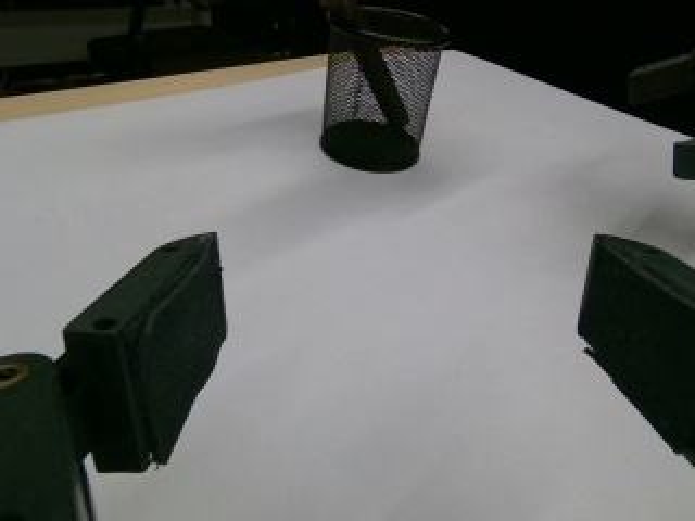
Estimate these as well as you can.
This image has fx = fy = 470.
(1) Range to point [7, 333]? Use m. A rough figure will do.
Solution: Approximately 0.21 m.
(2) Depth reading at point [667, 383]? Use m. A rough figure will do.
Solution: Approximately 0.08 m.
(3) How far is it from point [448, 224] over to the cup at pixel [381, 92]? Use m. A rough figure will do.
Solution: Approximately 0.10 m.
